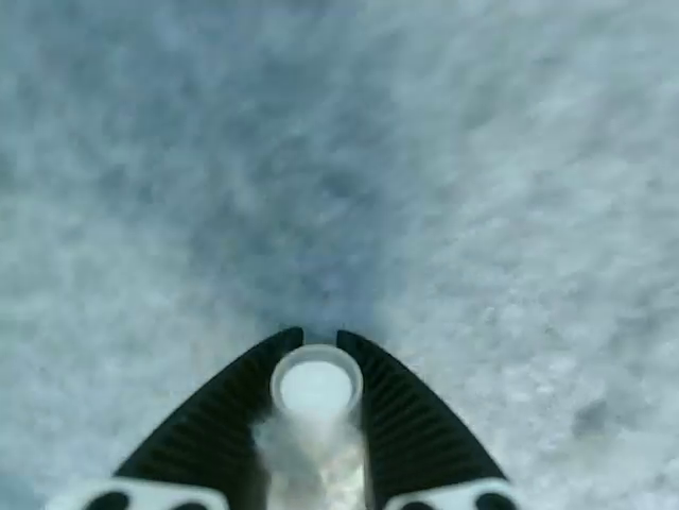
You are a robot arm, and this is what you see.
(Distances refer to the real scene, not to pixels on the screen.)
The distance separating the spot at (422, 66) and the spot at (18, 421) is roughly 180 mm.
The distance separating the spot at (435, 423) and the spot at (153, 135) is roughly 81 mm.
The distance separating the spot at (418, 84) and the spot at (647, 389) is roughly 89 mm.
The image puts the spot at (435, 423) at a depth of 92 mm.
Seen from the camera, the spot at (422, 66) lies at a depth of 84 mm.
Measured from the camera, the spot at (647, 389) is 113 mm away.
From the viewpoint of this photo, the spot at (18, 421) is 168 mm away.
